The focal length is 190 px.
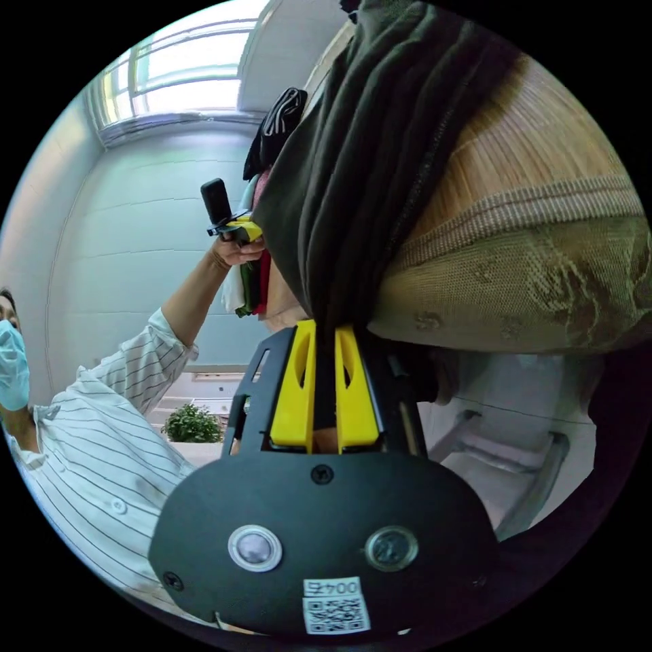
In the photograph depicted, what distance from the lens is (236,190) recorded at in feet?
5.236

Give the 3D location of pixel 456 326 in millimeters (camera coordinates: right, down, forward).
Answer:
(101, -4, 129)

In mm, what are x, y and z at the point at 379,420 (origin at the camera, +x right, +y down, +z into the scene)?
(19, 33, 66)

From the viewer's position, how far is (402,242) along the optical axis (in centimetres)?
11.0

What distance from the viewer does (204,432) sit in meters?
2.294

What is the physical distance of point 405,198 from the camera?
0.087 m

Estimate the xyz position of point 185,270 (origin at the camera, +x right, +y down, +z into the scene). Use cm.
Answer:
(-136.9, -58.3, 146.4)

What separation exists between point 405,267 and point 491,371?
0.630m

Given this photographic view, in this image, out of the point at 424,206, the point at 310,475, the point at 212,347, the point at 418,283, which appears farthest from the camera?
the point at 212,347

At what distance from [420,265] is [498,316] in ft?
0.202

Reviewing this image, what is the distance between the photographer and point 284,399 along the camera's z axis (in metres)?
0.072

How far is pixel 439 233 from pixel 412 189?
1.16 inches

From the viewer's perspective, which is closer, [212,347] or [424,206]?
[424,206]

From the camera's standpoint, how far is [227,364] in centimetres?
168.7

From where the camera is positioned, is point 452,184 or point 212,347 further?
point 212,347

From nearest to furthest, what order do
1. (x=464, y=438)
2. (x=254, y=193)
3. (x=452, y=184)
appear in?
1. (x=452, y=184)
2. (x=464, y=438)
3. (x=254, y=193)

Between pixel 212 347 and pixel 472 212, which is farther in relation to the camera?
pixel 212 347

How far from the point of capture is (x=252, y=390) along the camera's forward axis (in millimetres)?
75

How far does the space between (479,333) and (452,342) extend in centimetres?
3.8

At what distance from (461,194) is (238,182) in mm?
2447

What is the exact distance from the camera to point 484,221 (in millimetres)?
57

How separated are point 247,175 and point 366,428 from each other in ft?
4.397

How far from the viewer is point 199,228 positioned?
1.482 meters
